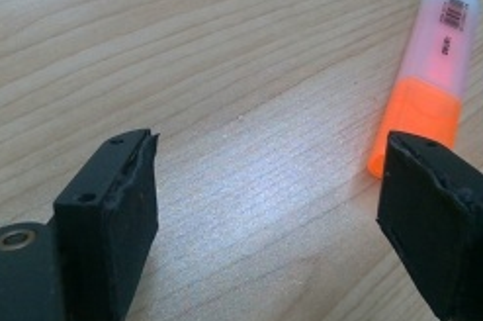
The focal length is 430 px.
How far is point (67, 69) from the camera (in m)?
0.147
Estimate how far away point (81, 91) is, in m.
0.144
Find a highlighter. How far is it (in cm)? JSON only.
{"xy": [427, 71], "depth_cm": 15.9}
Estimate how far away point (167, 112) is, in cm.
14.6
